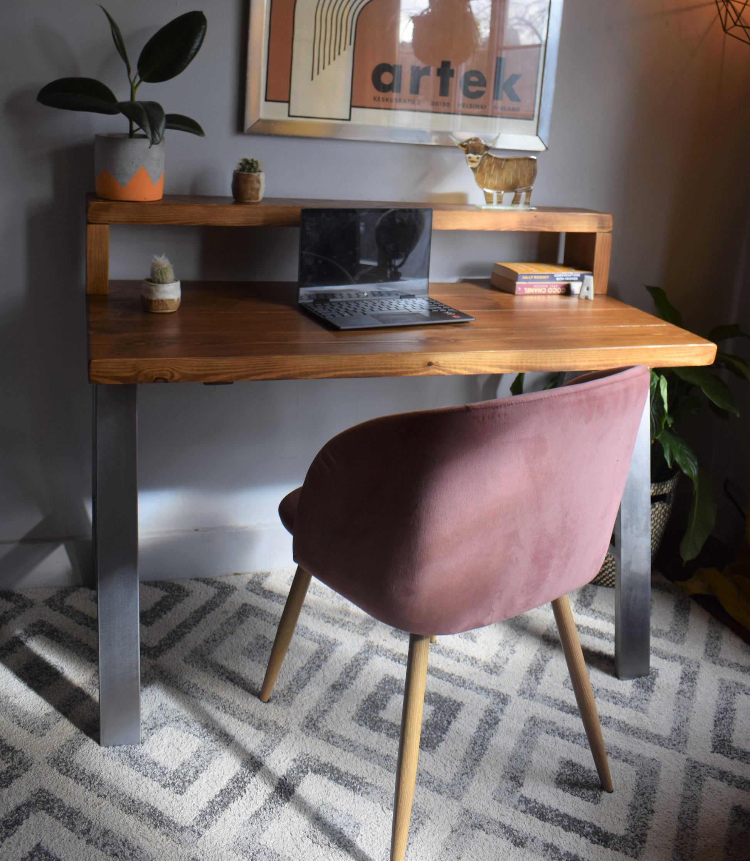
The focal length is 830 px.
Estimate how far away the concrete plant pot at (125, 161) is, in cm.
165.9
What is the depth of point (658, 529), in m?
2.221
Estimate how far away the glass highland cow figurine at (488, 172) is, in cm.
197.0
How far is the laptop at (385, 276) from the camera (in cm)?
181.1
